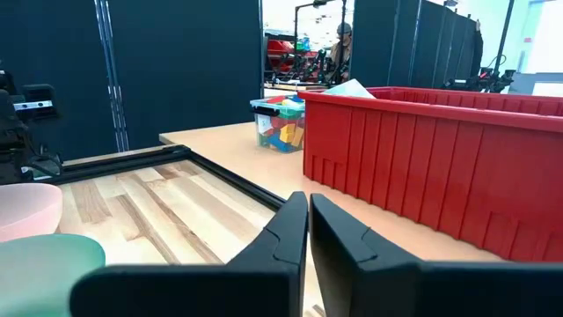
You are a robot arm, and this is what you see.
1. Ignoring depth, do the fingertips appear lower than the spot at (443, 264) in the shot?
No.
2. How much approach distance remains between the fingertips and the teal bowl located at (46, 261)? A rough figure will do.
About 14 centimeters, forward only.
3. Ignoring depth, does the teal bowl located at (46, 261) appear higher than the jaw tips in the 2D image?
No.
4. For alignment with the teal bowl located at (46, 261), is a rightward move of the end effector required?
no
